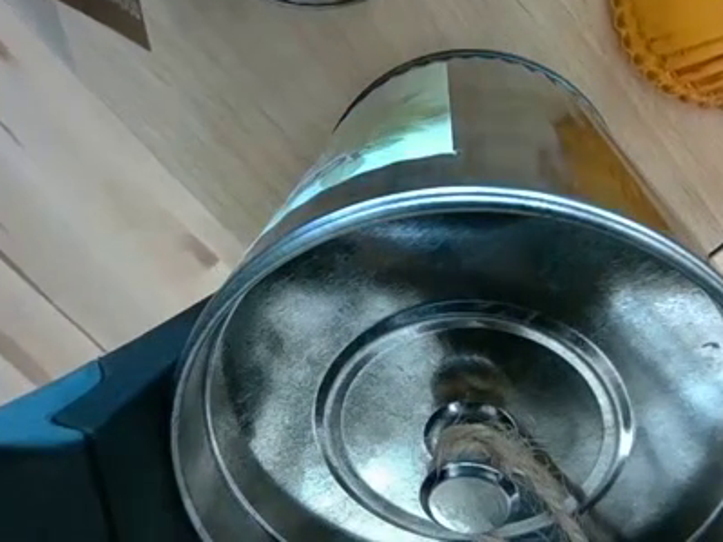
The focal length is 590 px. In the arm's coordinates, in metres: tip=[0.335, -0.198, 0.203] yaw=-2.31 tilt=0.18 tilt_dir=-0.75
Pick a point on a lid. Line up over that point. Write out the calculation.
Lid: pixel (461, 305)
Where the gripper would land: (472, 315)
Offset right in the picture ≈ -0.004 m
Offset up in the picture ≈ 0.012 m
Picture right, in the arm's axes = (cos(yaw), sin(yaw)) = (cos(-2.31), sin(-2.31)) = (-0.674, -0.739)
Picture up, in the arm's axes = (-sin(yaw), cos(yaw)) = (0.739, -0.674)
Move = offset right × picture right + offset up × picture up = -0.004 × (-0.674, -0.739) + 0.012 × (0.739, -0.674) = (0.012, -0.005) m
Goal = tip + move = (0.335, -0.198) + (0.012, -0.005) = (0.347, -0.203) m
Distance to move = √(0.012² + (-0.005)²) = 0.013 m
Lined up before moving (within 0.02 m)? 0.013 < 0.02, so yes
